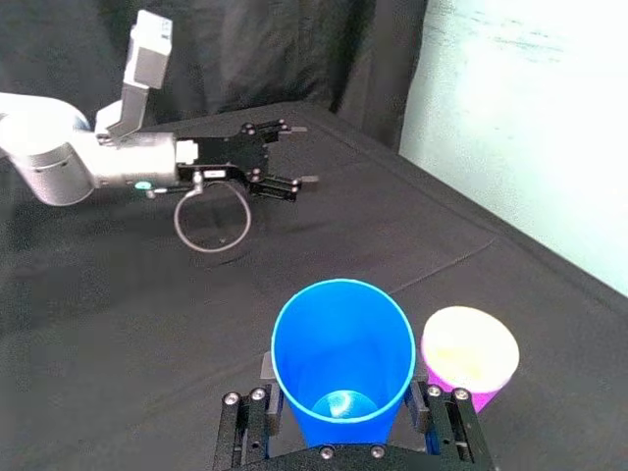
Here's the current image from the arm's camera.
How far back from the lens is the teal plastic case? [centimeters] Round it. No teal plastic case visible.
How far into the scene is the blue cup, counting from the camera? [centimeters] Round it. 19cm.
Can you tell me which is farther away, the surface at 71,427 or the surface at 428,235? The surface at 428,235.
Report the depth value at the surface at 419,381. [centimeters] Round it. 16cm.
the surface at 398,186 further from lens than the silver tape Silver tape not found.
